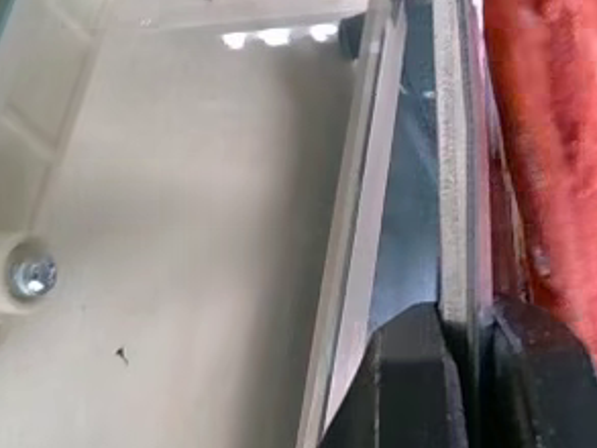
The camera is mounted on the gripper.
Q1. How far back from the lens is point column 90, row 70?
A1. That's 21.5 cm.

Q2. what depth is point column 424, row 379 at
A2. About 7.0 cm.

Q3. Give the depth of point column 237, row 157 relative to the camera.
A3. Roughly 28.2 cm.

